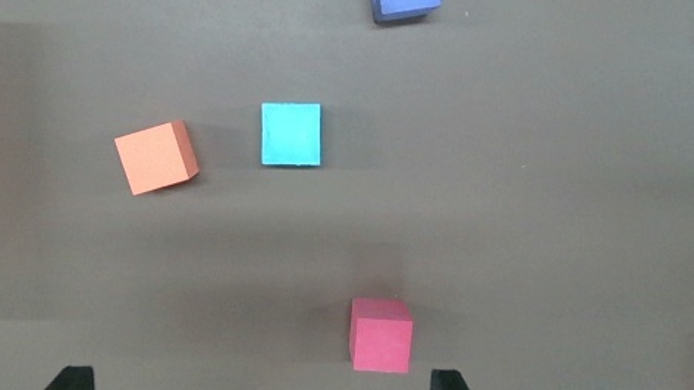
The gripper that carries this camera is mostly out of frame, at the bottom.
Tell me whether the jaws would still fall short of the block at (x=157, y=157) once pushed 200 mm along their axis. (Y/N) Y
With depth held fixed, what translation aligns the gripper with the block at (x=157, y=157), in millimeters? Left by 133 mm / up by 37 mm
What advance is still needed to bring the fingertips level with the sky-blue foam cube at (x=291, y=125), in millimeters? 408 mm
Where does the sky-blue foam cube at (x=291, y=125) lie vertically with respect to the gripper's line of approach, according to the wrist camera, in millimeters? Up by 69 mm
